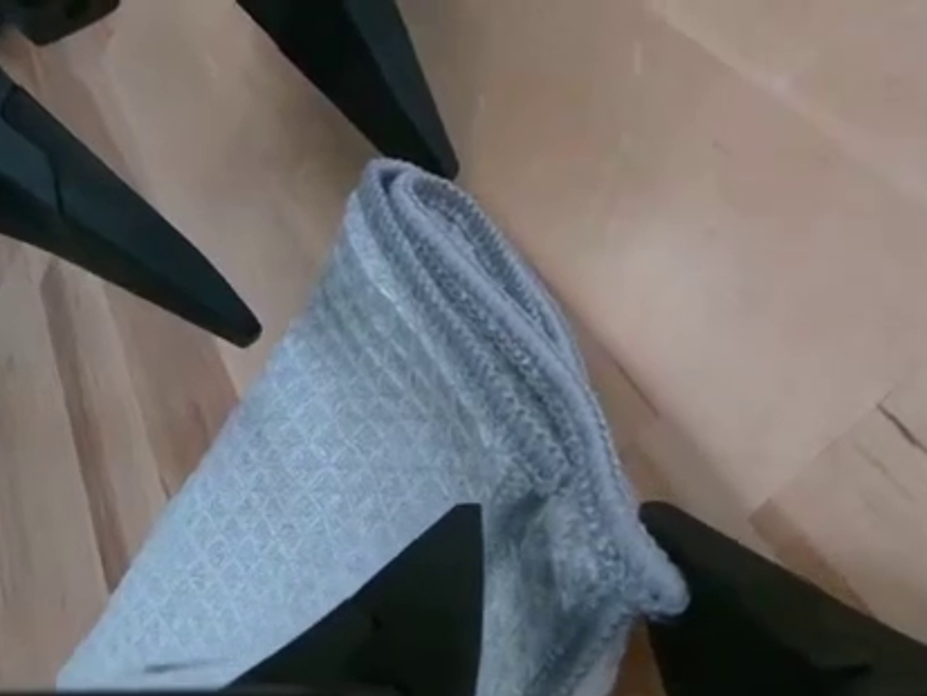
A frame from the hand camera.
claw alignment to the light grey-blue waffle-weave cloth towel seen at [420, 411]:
left 2.4 centimeters, up 0.9 centimeters
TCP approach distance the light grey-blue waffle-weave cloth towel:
2.8 centimeters
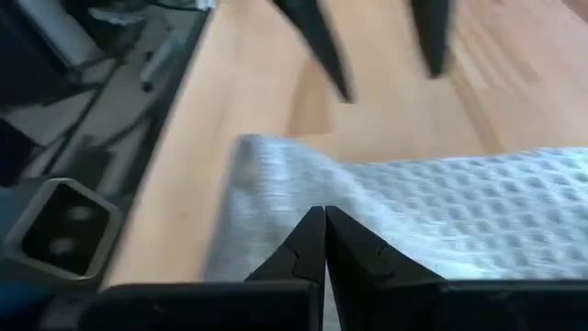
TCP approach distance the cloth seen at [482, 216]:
2.1 centimeters
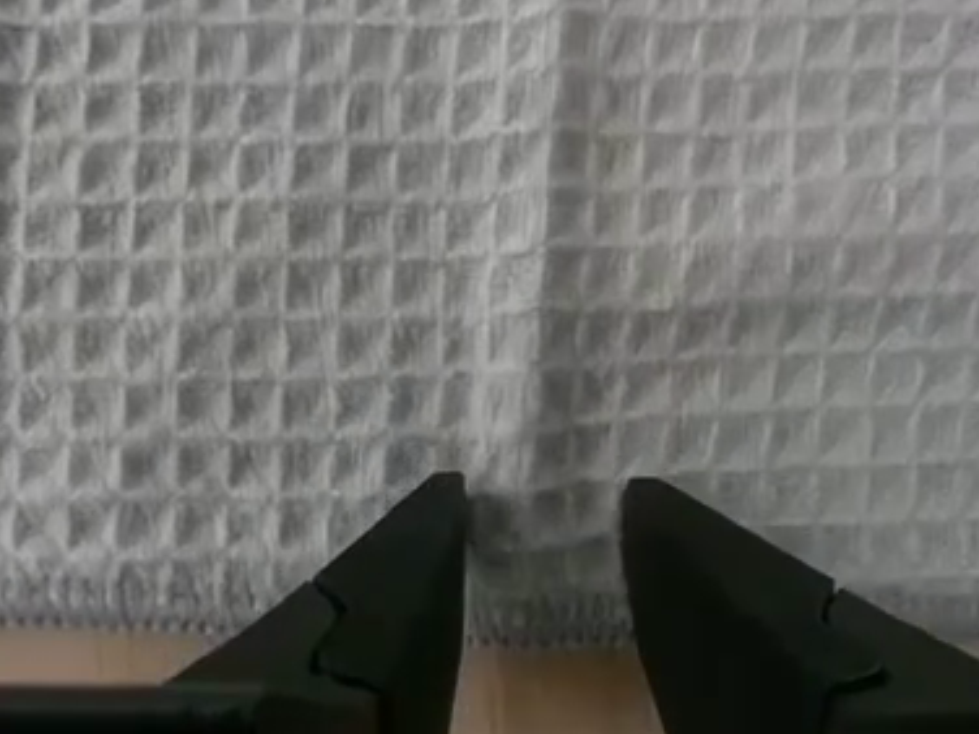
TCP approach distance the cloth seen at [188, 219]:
1.2 centimeters
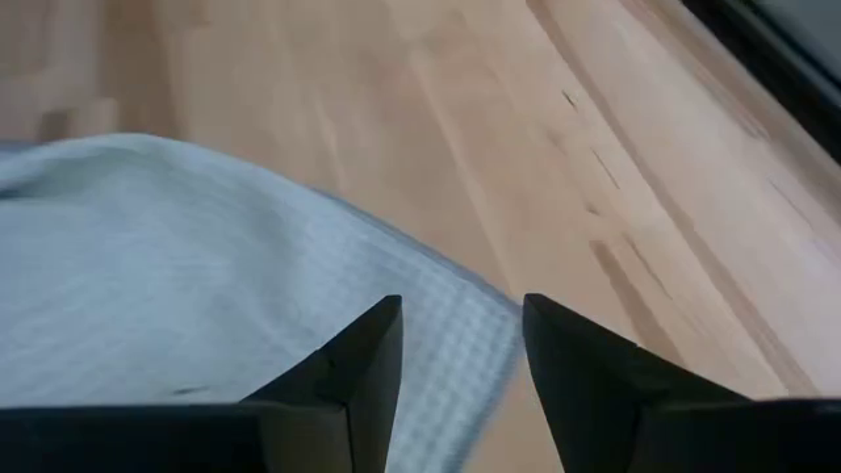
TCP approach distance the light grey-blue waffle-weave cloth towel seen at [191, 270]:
9.0 centimeters
